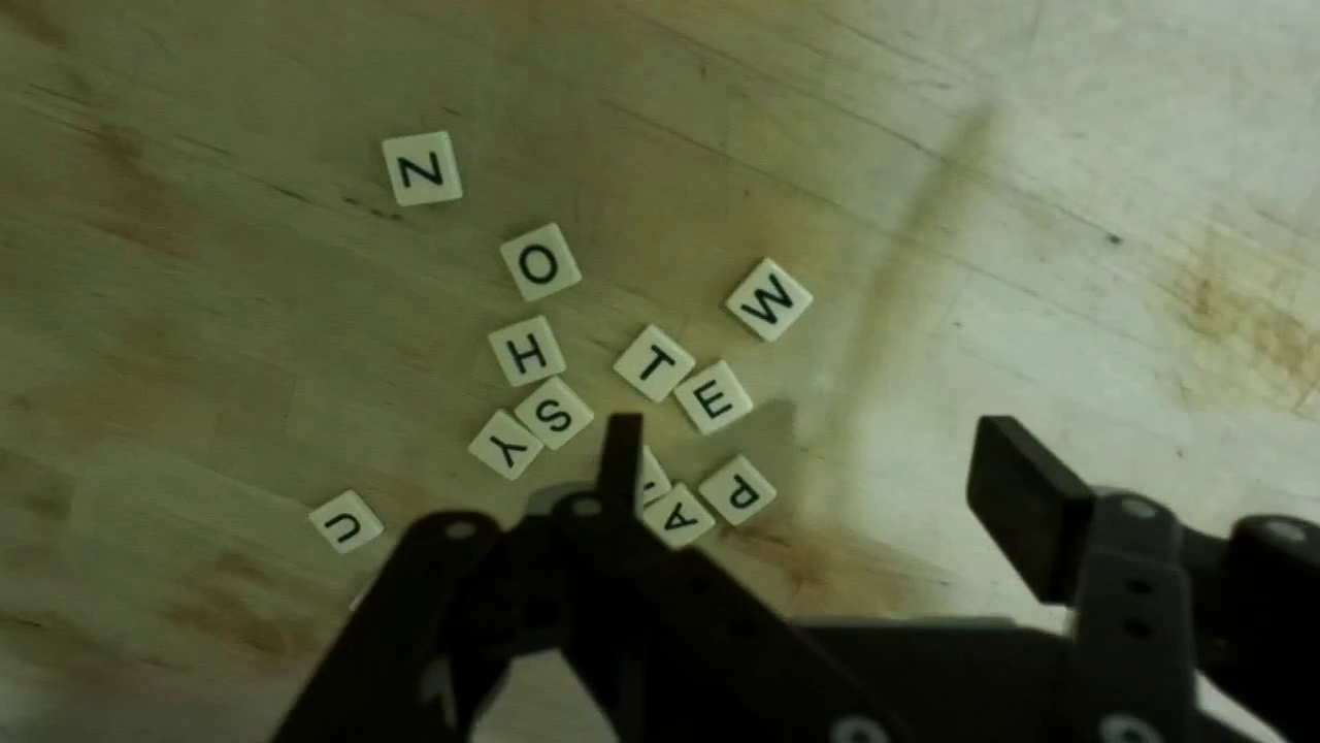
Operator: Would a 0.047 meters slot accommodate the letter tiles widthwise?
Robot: Yep
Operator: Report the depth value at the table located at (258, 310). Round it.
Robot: Somewhere near 0.24 meters.
